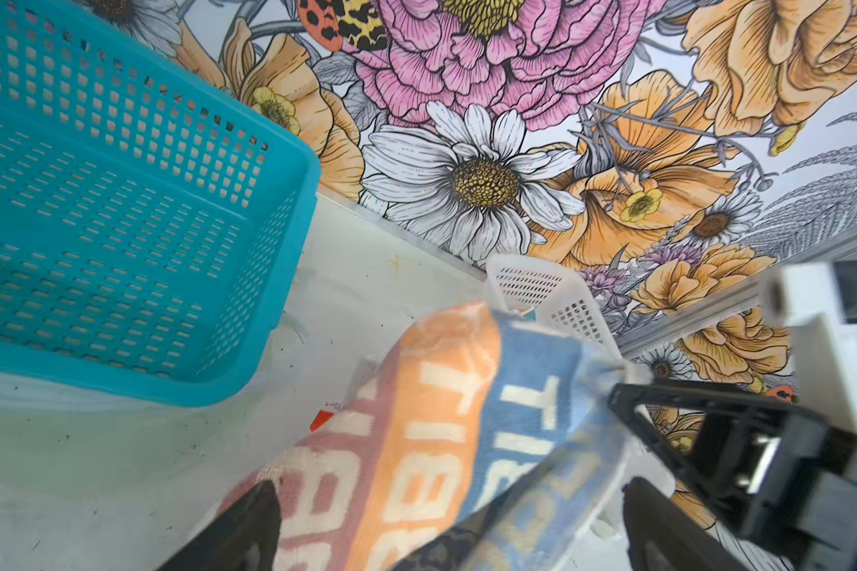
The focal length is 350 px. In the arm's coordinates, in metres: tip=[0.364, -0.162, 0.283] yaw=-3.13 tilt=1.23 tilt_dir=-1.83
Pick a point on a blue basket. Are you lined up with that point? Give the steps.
Blue basket: at (128, 216)
Where the gripper would land if it went straight down: (229, 569)
Error right in the picture ≈ -0.172 m
Error up in the picture ≈ 0.240 m
Picture right, in the arm's axes = (cos(yaw), sin(yaw)) = (cos(-3.13), sin(-3.13)) = (-1.000, -0.012)
Picture up, in the arm's axes = (-sin(yaw), cos(yaw)) = (0.012, -1.000)
Move = error right × picture right + error up × picture up = -0.172 × (-1.000, -0.012) + 0.240 × (0.012, -1.000) = (0.175, -0.238) m
Target = tip + move = (0.364, -0.162) + (0.175, -0.238) = (0.539, -0.400) m
Distance to move = √(0.175² + (-0.238)²) = 0.295 m
Lined up (within 0.02 m)? 0.295 ≥ 0.02, so no
